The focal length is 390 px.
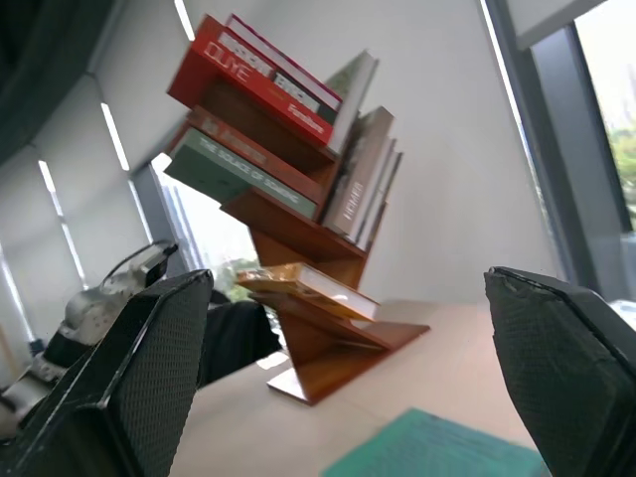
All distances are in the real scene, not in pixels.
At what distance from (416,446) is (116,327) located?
39.0cm

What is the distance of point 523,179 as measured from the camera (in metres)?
0.823

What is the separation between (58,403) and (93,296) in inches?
18.91

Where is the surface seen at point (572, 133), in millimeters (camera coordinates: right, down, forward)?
(521, -210, 778)

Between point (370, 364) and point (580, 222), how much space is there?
50.7 cm

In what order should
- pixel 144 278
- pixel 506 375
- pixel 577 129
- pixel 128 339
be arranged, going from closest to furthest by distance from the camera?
1. pixel 128 339
2. pixel 506 375
3. pixel 144 278
4. pixel 577 129

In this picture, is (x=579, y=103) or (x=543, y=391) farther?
(x=579, y=103)

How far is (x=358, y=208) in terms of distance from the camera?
647 mm

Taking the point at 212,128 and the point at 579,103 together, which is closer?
the point at 212,128

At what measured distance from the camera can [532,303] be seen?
7.9cm

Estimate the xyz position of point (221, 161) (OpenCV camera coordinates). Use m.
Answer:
(-0.122, -0.102, 0.522)

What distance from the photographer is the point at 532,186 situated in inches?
32.02

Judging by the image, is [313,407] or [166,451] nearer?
[166,451]

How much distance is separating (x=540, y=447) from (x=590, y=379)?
0.024m

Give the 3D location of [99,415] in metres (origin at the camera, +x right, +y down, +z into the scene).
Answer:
(-0.031, 0.026, 0.056)

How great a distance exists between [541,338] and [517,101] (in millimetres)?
888

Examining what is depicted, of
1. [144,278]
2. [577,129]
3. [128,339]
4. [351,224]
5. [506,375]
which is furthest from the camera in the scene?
[577,129]

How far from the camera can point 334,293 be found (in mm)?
534

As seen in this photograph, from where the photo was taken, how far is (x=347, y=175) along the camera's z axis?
2.129 feet

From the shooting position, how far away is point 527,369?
8.1cm

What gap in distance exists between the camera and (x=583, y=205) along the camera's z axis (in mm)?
770

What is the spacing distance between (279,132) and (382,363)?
1.333ft

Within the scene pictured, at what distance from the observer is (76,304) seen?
1.550ft
